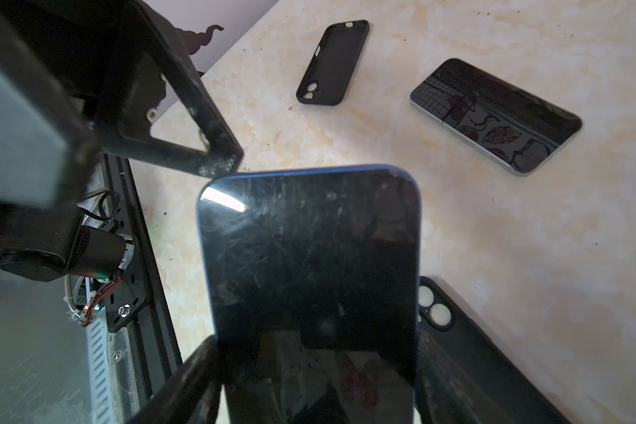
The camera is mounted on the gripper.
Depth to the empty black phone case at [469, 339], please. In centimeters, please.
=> Approx. 19.2cm
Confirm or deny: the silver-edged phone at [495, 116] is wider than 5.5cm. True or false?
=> True
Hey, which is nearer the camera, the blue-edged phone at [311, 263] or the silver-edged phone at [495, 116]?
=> The blue-edged phone
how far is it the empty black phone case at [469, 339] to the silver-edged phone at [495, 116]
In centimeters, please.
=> Approx. 19.9cm
